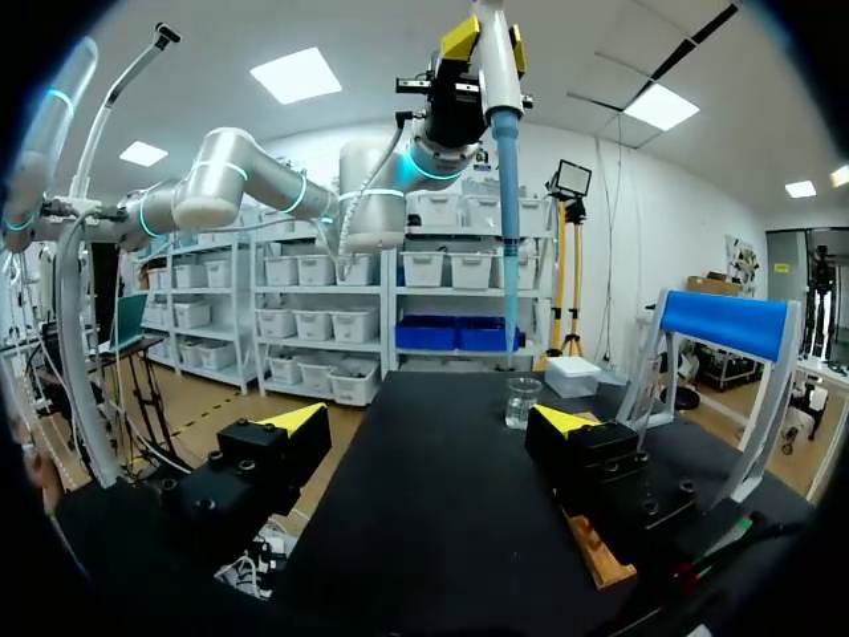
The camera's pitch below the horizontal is 8 deg.
